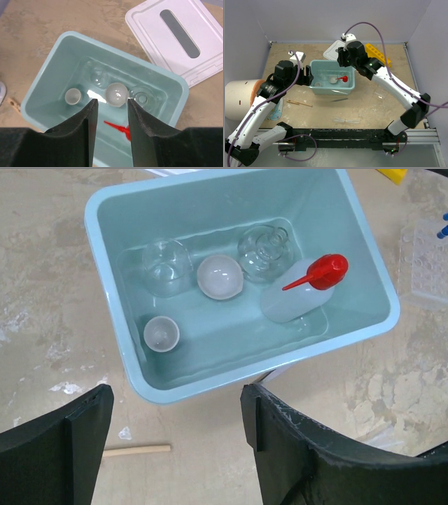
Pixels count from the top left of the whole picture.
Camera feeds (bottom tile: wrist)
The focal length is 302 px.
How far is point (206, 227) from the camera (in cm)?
39.8
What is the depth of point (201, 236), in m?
0.410
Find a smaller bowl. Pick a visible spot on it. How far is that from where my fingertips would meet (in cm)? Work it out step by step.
Where the fingertips would meet: at (181, 390), depth ≈ 14.8 cm
Smaller bowl: at (160, 334), depth ≈ 38.0 cm
Forward = object depth − fingertip depth = 38.0 − 14.8 = 23.2 cm
Right of the fingertips ≈ -3.8 cm
Down from the fingertips ≈ -3.2 cm
Distance = √(forward² + right² + down²) = √(23.2² + (-3.8)² + (-3.2)²) = 23.7 cm
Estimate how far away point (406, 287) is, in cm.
48.6
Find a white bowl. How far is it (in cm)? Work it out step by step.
Location: (220, 277)
Edge pixels: (197, 283), (242, 271)
Apparent span = √((242 − 197)² + (283 − 271)²) = 47 px
Physical span ≈ 6.6 cm
Depth = focal length × physical span ÷ apparent span = 302 × 6.6 ÷ 47 = 42.4 cm
